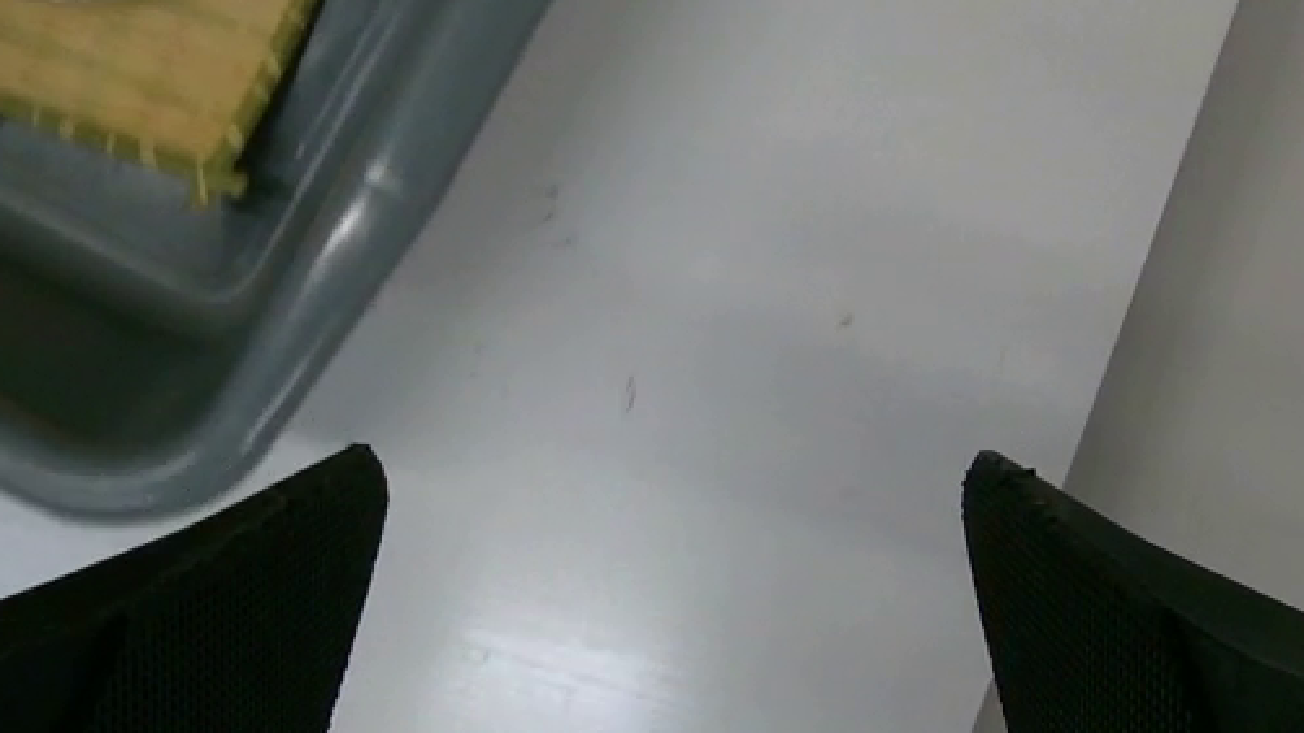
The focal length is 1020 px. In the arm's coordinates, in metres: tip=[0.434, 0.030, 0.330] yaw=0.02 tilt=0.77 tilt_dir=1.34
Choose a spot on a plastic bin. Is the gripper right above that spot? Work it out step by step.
Plastic bin: at (97, 344)
Going straight down, the gripper lands at: (540, 292)
Gap right in the picture ≈ -0.166 m
Gap up in the picture ≈ -0.012 m
Picture right, in the arm's axes = (cos(yaw), sin(yaw)) = (cos(0.02), sin(0.02)) = (1.000, 0.020)
Picture up, in the arm's axes = (-sin(yaw), cos(yaw)) = (-0.020, 1.000)
Move = gap right · picture right + gap up · picture up = -0.166 · (1.000, 0.020) + (-0.012) · (-0.020, 1.000) = (-0.166, -0.015) m
Target = tip + move = (0.434, 0.030) + (-0.166, -0.015) = (0.268, 0.015) m
Length of the move = √((-0.166)² + (-0.015)²) = 0.167 m
Lined up (within 0.02 m)? 0.167 ≥ 0.02, so no
